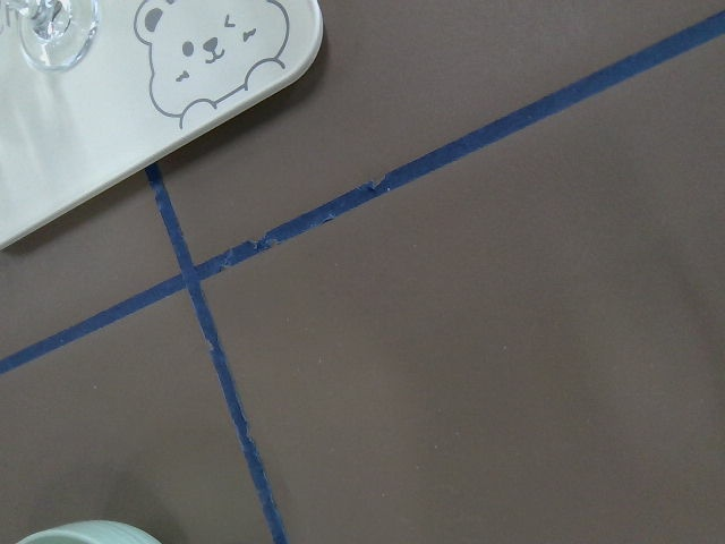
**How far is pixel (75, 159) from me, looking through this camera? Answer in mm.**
356 millimeters.

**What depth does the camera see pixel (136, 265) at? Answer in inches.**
13.5 inches.

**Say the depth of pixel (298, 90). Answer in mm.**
308 millimeters.

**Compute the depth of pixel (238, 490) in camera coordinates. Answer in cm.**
32.0 centimeters.

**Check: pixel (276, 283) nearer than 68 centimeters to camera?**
Yes.

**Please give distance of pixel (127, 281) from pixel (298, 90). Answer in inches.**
6.6 inches.

